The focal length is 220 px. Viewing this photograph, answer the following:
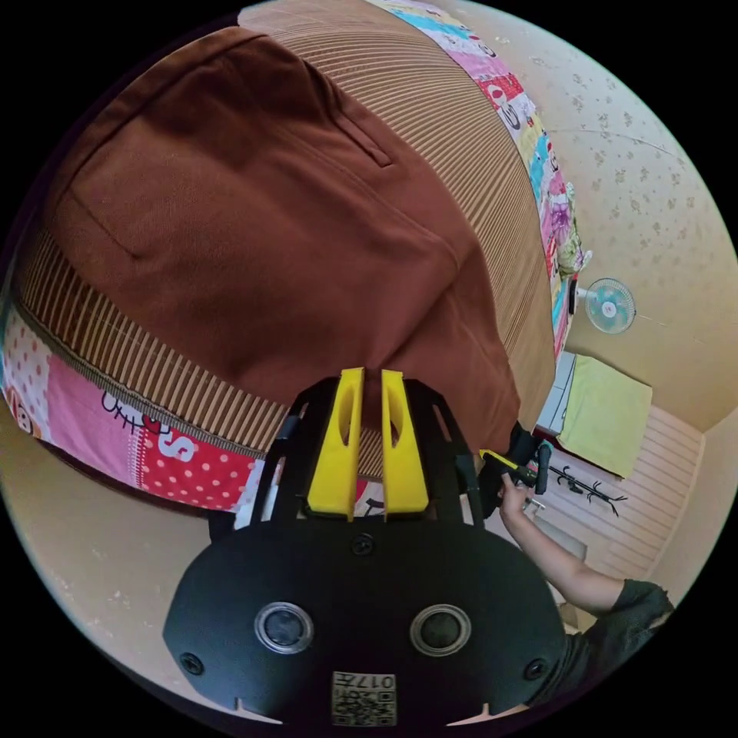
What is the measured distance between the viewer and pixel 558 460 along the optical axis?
4.884 feet

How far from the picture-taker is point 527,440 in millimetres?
718

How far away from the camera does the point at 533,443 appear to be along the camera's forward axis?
75.5cm

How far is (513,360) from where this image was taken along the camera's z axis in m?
0.493
